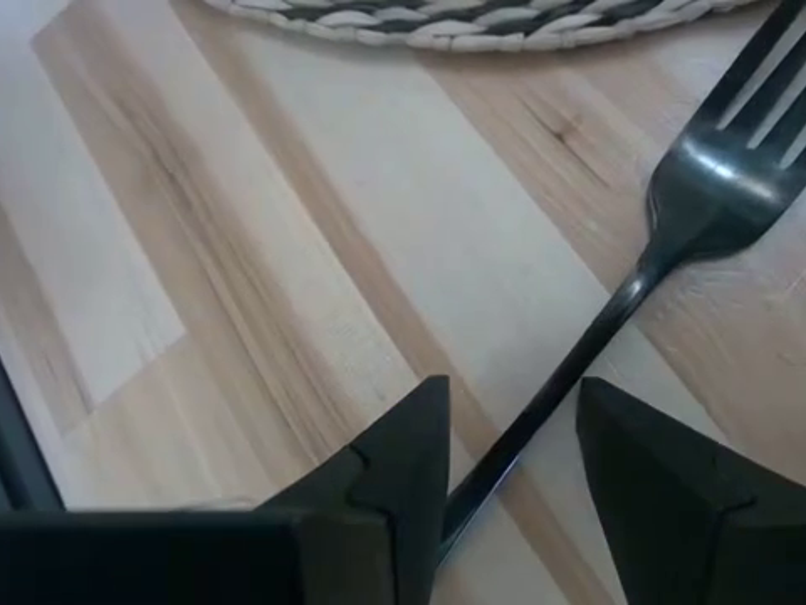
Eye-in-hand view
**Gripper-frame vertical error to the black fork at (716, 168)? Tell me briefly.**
You'd move 4.4 centimetres up.

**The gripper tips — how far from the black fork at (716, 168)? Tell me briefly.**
That's about 5.7 centimetres.

